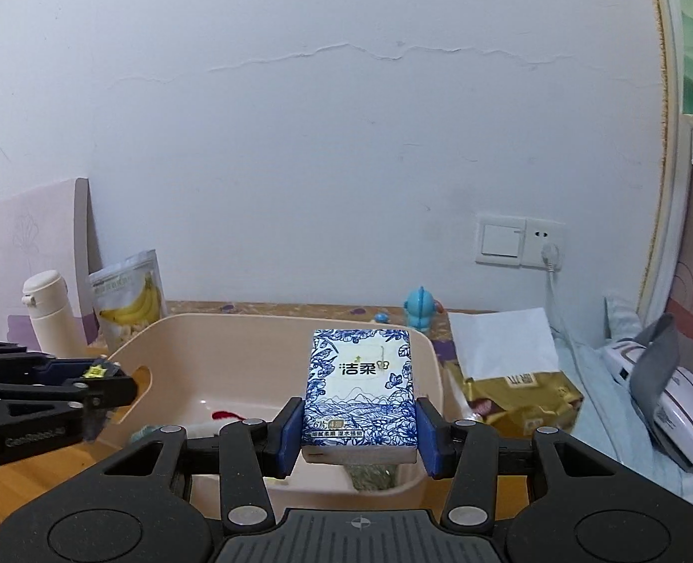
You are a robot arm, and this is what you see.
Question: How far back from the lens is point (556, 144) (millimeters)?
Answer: 541 mm

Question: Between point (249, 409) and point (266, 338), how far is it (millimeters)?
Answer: 94 mm

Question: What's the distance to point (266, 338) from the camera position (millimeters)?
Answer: 383 mm

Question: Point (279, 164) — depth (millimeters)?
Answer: 611 mm

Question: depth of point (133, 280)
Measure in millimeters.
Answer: 498 mm

